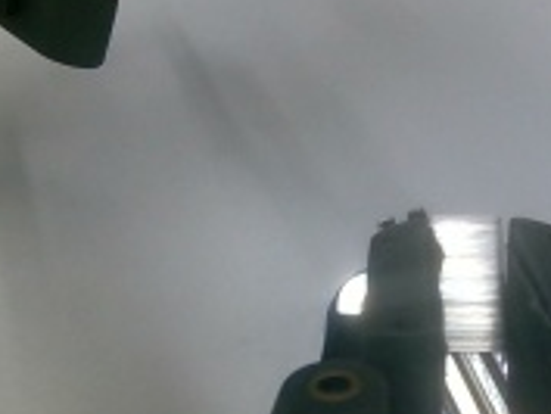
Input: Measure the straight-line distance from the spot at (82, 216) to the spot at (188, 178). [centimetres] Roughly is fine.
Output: about 4 centimetres
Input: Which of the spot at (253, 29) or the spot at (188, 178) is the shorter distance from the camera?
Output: the spot at (188, 178)
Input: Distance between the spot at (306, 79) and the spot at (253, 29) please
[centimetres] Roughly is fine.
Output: about 5 centimetres
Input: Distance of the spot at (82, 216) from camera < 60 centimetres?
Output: yes
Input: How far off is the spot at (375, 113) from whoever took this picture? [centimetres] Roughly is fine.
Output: about 28 centimetres
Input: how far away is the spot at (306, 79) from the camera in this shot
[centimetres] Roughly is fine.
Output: about 31 centimetres
